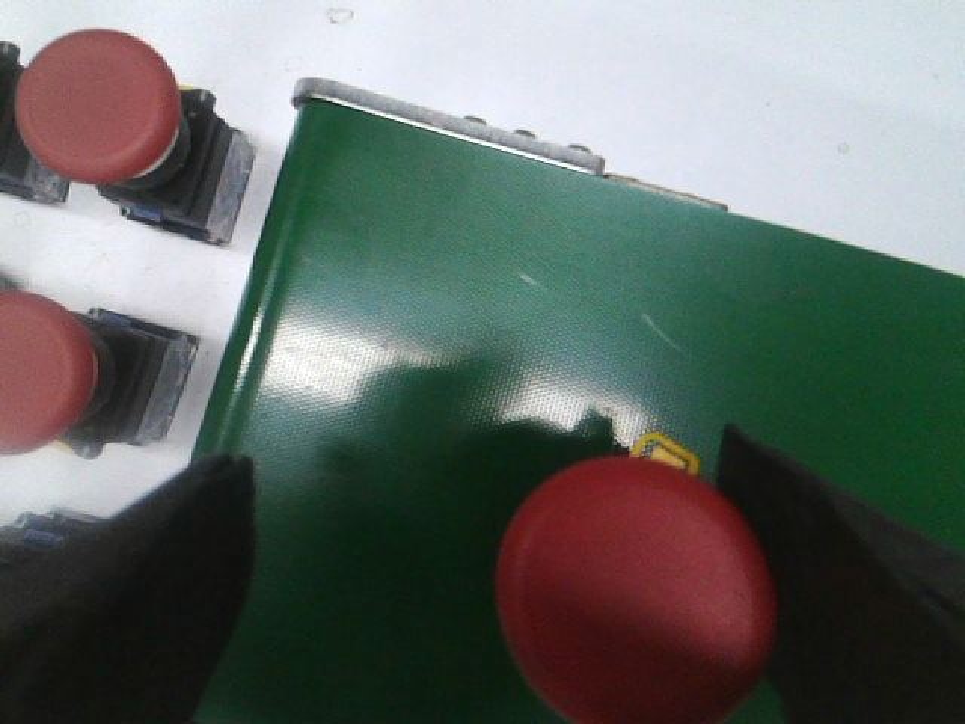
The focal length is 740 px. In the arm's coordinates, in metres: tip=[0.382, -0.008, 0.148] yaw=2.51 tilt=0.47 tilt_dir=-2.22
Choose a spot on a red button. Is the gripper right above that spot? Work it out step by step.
Red button: pixel (98, 97)
Spot straight below the gripper: (481, 543)
Error right in the image ≈ -0.092 m
Error up in the image ≈ 0.092 m
Image right, in the arm's axes = (cos(yaw), sin(yaw)) = (cos(2.51), sin(2.51)) = (-0.807, 0.590)
Image up, in the arm's axes = (-sin(yaw), cos(yaw)) = (-0.590, -0.807)
Move = error right × image right + error up × image up = -0.092 × (-0.807, 0.590) + 0.092 × (-0.590, -0.807) = (0.020, -0.129) m
Target = tip + move = (0.382, -0.008) + (0.020, -0.129) = (0.402, -0.137) m
Distance to move = √(0.020² + (-0.129)²) = 0.131 m
Lined up (within 0.02 m)? 0.131 ≥ 0.02, so no
